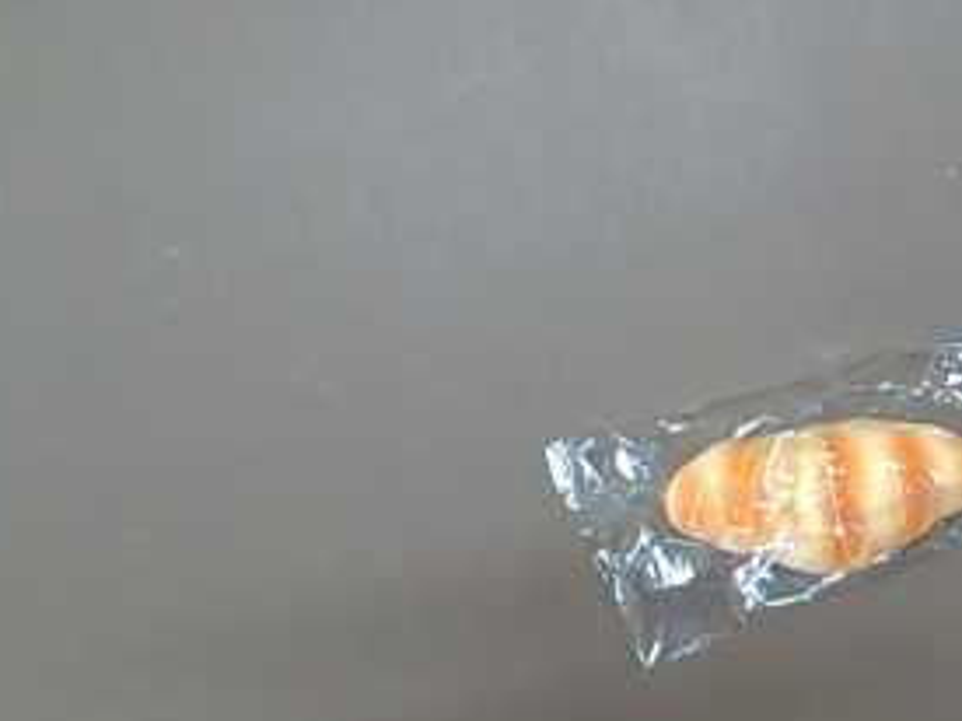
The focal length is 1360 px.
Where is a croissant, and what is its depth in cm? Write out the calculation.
Location: (841, 495)
Edges: (814, 429), (839, 571)
Size in the image = √((839 − 814)² + (571 − 429)²) = 144 px
Real size ≈ 6.0 cm
Distance = focal length × real size / size in the image = 1360 × 6.0 / 144 = 56.7 cm
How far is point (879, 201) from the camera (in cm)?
58.0
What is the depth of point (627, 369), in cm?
58.9
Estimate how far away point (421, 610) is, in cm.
59.9
